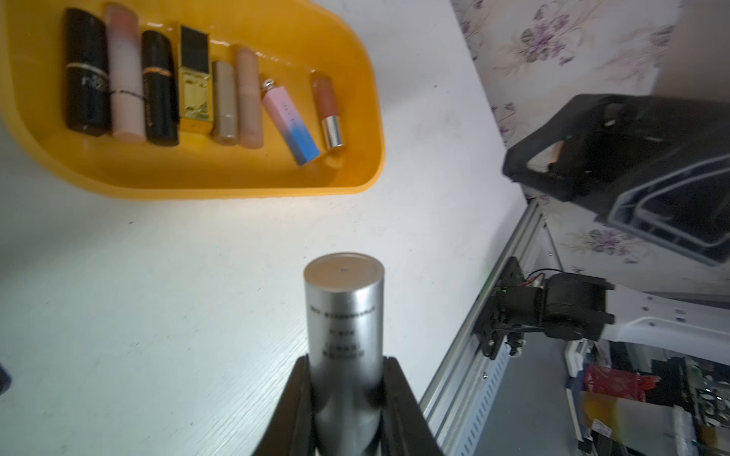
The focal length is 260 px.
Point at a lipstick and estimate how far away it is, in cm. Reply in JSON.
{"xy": [343, 315], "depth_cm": 6.1}
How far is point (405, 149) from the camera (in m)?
0.384
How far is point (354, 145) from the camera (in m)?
0.284
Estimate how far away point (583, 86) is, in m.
0.510
